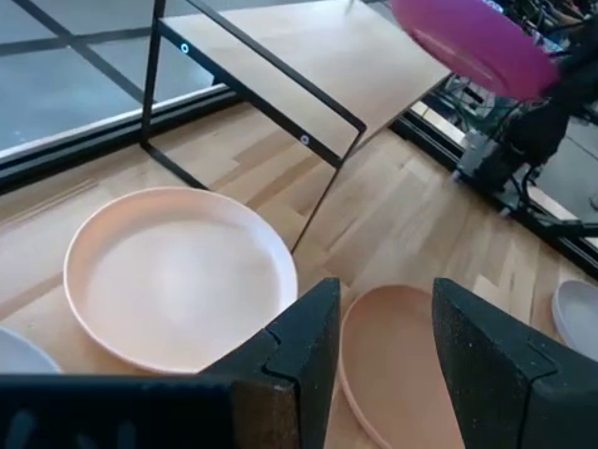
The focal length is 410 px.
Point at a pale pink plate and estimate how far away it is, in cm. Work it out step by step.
Location: (180, 271)
Endpoints: (91, 336), (254, 214)
Apparent size = √((254 - 91)² + (336 - 214)²) = 204 px
Actual size ≈ 17.9 cm
Depth = focal length · actual size / apparent size = 410 · 17.9 / 204 = 36.0 cm
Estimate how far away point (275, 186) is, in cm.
49.5
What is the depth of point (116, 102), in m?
1.703
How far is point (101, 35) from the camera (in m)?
1.947
